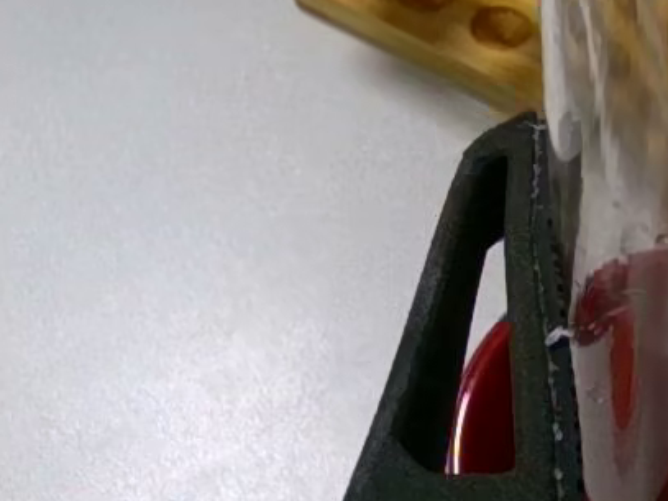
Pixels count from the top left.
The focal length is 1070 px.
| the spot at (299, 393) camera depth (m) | 0.282 |
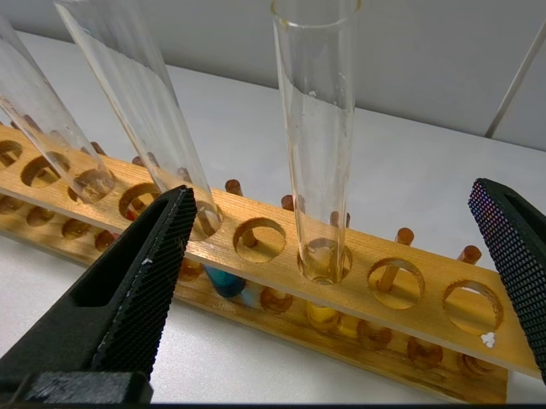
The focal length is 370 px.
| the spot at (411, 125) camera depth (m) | 0.318 |
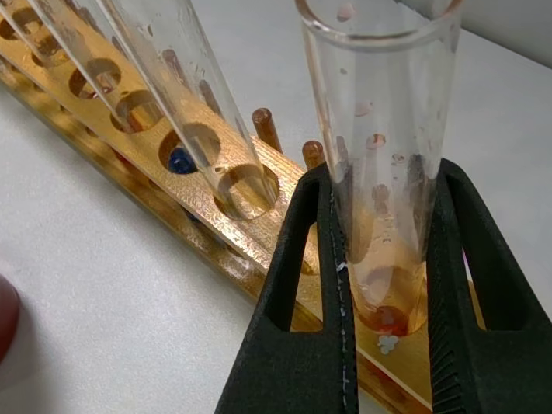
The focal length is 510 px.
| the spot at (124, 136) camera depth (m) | 0.193 |
